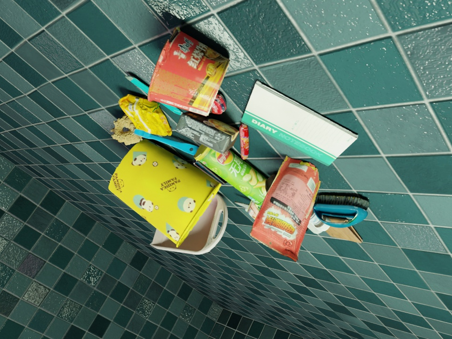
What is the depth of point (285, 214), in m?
0.89
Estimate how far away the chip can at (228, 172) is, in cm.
107.5
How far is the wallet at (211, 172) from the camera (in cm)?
112.5
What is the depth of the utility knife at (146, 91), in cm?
100.2
